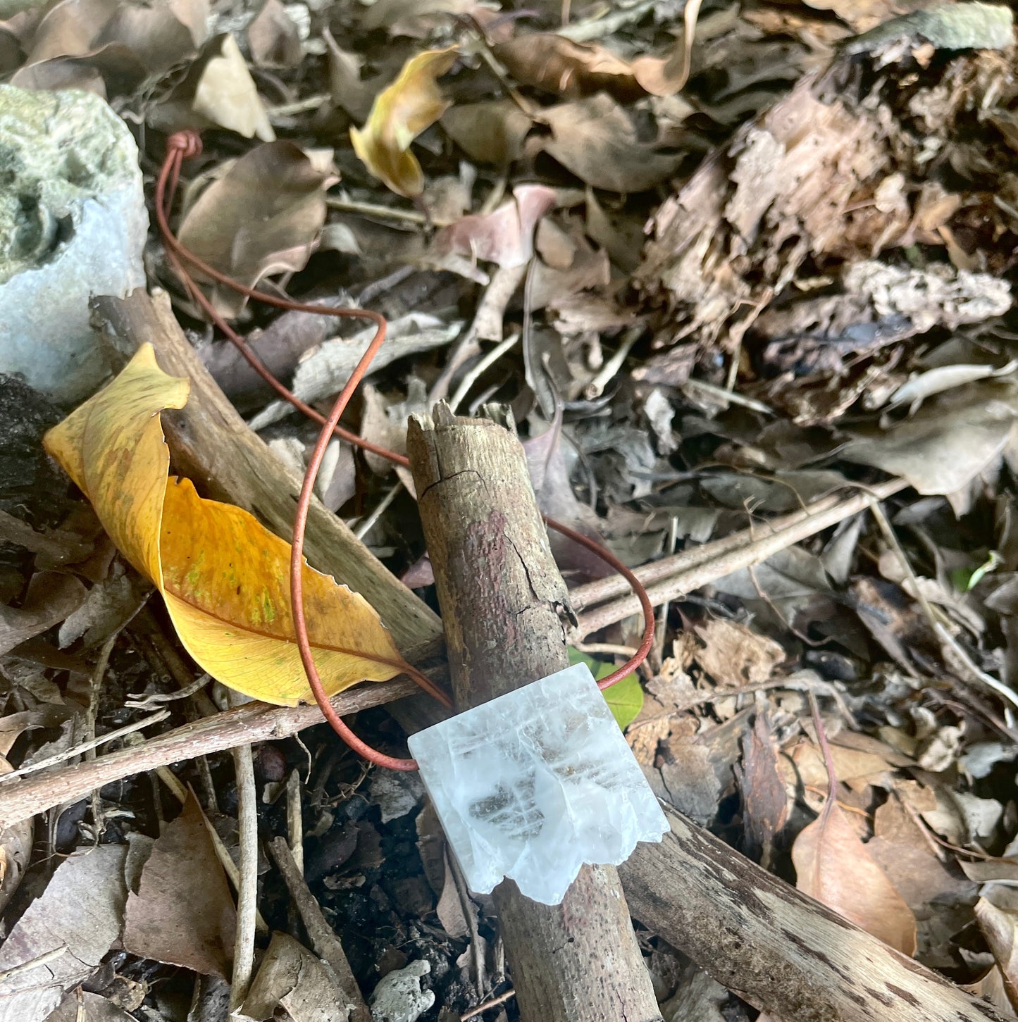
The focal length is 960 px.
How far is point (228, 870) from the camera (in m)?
0.176
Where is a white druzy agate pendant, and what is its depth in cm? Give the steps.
Position in the image: (537, 786)
Opposite edges: (414, 757), (663, 815)
Apparent size = sqrt((663 - 414)^2 + (815 - 757)^2) = 256 px
Physical size ≈ 4.2 cm
Depth = focal length * physical size / apparent size = 960 * 4.2 / 256 = 15.8 cm
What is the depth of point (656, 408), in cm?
25.8
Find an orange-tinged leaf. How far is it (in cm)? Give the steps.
Position in the image: (210, 553)
Opposite edges: (79, 409), (337, 691)
Apparent size = sqrt((337 - 79)^2 + (691 - 409)^2) = 382 px
Physical size ≈ 6.8 cm
Depth = focal length * physical size / apparent size = 960 * 6.8 / 382 = 17.1 cm
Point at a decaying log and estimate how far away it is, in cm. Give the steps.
Position in the image: (256, 469)
Opposite edges: (99, 297), (427, 656)
Apparent size = sqrt((427 - 99)^2 + (656 - 297)^2) = 486 px
Physical size ≈ 10.3 cm
Depth = focal length * physical size / apparent size = 960 * 10.3 / 486 = 20.3 cm
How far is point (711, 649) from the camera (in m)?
0.229
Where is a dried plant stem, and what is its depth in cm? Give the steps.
Position in the image: (716, 559)
Opposite edges: (582, 614), (904, 482)
Apparent size = sqrt((904 - 582)^2 + (614 - 482)^2) = 348 px
Physical size ≈ 8.1 cm
Depth = focal length * physical size / apparent size = 960 * 8.1 / 348 = 22.3 cm
